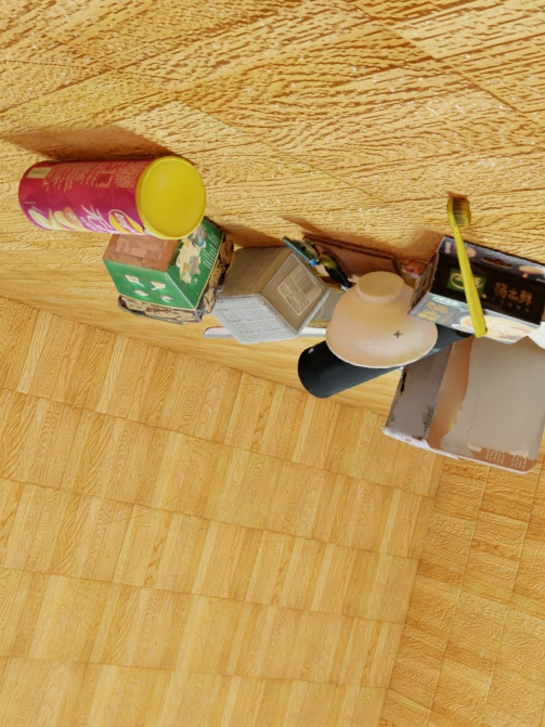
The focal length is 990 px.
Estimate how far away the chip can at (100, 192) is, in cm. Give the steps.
Edges: (18, 197), (205, 197)
Actual size parallel to the image plane ≈ 17.4 cm
Size in pixels = 205 − 18 = 187 px
Distance = focal length × actual size / size in pixels = 990 × 17.4 / 187 = 92.1 cm
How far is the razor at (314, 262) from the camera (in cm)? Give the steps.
Edges: (284, 236), (353, 284)
Actual size parallel to the image plane ≈ 8.8 cm
Size in pixels = √((353 − 284)² + (284 − 236)²) = 84 px
Distance = focal length × actual size / size in pixels = 990 × 8.8 / 84 = 103.7 cm
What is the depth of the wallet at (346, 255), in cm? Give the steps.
Edges: (305, 238), (397, 259)
Actual size parallel to the image plane ≈ 10.2 cm
Size in pixels = √((397 − 305)² + (259 − 238)²) = 94 px
Distance = focal length × actual size / size in pixels = 990 × 10.2 / 94 = 107.4 cm
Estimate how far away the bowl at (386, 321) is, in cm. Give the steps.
Edges: (326, 330), (437, 329)
Actual size parallel to the image plane ≈ 11.5 cm
Size in pixels = √((437 − 326)² + (330 − 329)²) = 111 px
Distance = focal length × actual size / size in pixels = 990 × 11.5 / 111 = 102.6 cm
